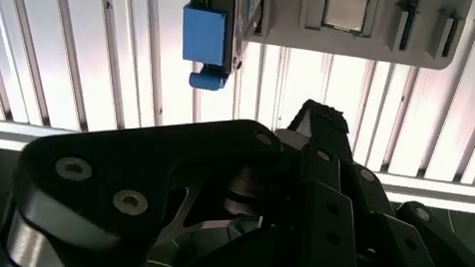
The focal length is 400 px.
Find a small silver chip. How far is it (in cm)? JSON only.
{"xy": [346, 8], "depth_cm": 32.1}
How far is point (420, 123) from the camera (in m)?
0.392
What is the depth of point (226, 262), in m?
0.076
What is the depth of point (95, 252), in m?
0.068
